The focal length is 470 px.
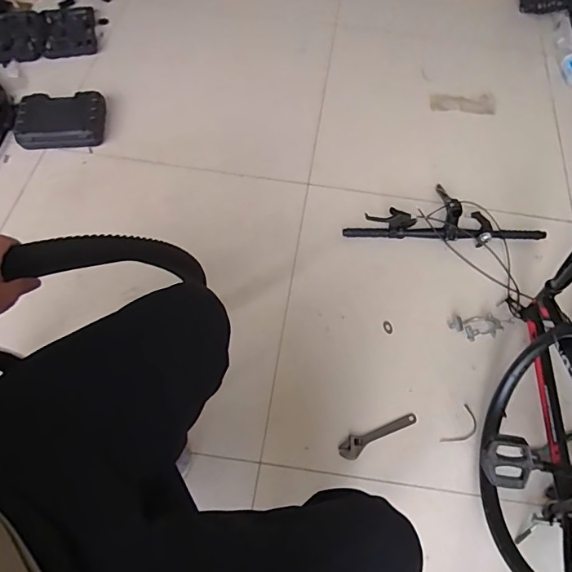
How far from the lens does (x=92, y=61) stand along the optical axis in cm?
164.6

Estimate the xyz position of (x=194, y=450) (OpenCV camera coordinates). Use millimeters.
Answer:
(-196, 354, 1010)

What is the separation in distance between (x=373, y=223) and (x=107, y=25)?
1247 mm

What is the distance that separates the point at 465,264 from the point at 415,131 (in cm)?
54.7

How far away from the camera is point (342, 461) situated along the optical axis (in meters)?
1.002

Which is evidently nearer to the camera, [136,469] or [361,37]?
[136,469]

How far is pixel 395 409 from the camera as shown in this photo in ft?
3.492

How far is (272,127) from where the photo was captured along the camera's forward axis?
62.17 inches

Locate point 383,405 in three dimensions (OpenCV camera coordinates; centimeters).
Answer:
(22.8, 27.9, 106.9)

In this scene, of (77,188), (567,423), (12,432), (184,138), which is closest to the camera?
(12,432)

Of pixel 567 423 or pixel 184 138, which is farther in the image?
pixel 184 138

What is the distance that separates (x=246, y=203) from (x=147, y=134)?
0.433 m

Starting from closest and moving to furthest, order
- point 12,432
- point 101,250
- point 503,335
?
point 12,432 → point 101,250 → point 503,335

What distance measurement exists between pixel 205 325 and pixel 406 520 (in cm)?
36.8

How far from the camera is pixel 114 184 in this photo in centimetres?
137.5

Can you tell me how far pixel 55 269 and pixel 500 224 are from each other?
111.9 cm

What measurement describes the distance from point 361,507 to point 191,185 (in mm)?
1098

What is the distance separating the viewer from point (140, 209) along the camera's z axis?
1.348 metres

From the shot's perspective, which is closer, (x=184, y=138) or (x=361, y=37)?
(x=184, y=138)

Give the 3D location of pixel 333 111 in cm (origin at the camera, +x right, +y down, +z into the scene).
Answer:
(16.4, -59.9, 159.8)

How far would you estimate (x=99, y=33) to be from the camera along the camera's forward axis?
1.708 m

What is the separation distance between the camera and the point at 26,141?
1386 millimetres

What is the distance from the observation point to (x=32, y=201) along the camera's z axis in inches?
53.50
